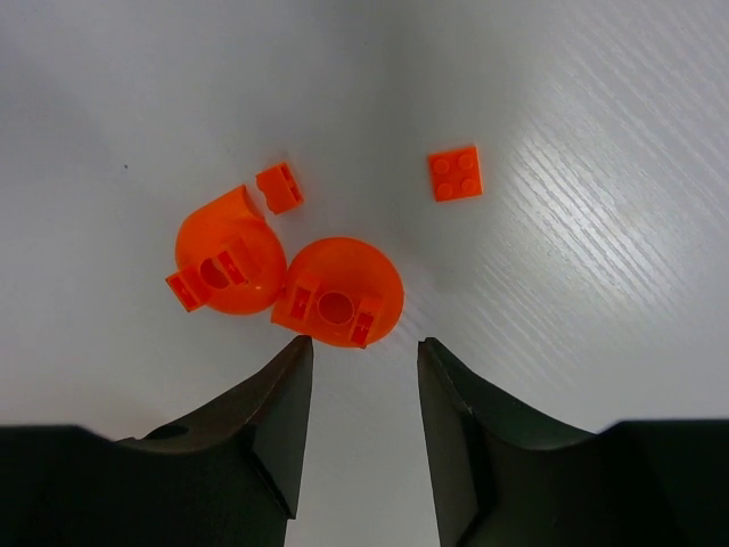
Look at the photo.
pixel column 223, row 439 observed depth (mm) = 66
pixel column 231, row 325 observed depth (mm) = 193
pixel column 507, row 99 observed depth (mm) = 141
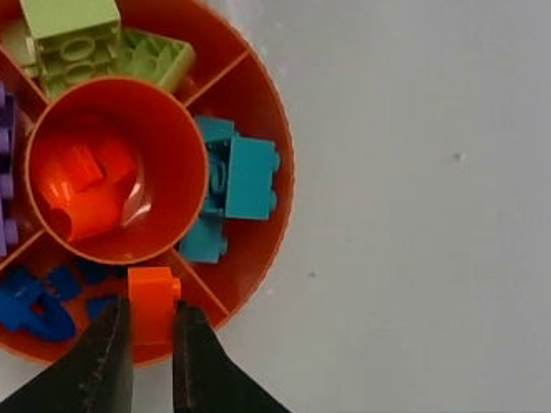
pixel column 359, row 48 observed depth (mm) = 373
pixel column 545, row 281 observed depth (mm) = 429
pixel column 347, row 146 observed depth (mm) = 371
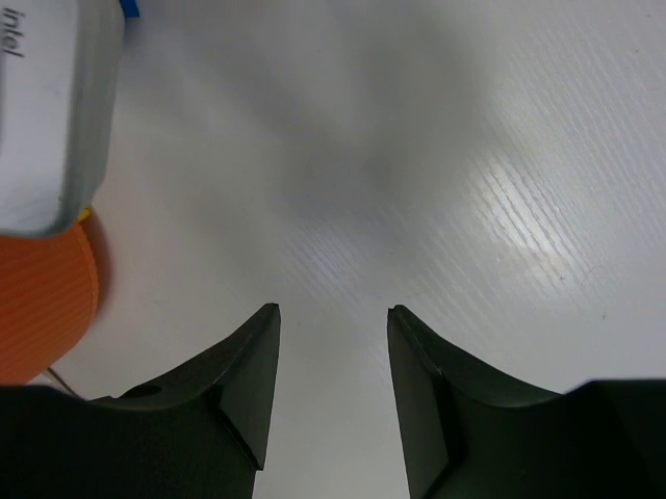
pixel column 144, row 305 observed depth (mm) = 270
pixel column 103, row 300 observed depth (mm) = 276
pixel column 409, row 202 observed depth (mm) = 210
